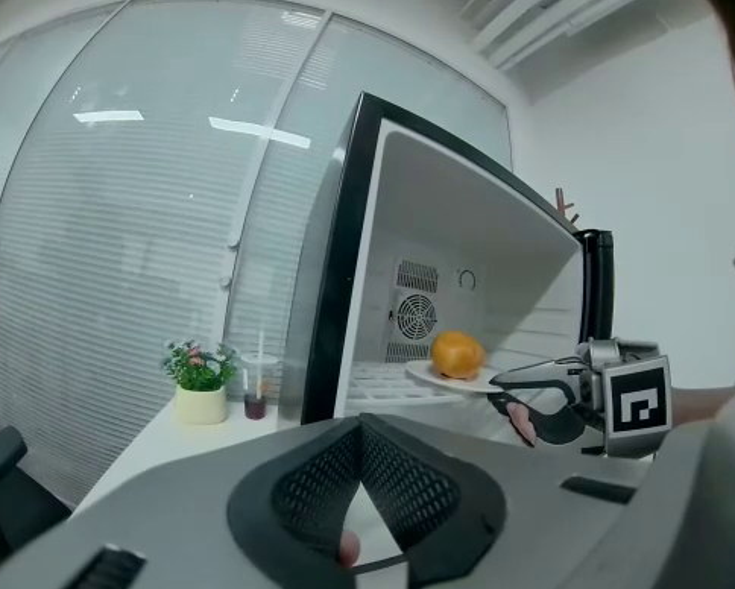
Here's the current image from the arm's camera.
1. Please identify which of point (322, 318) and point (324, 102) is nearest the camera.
Point (322, 318)
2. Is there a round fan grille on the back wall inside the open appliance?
Yes, there is.
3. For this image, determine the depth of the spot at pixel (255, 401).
About 49.0 cm
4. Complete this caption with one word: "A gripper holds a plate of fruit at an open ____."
Fridge
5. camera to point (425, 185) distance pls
About 23.2 cm
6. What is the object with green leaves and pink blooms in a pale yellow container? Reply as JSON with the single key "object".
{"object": "potted plant"}
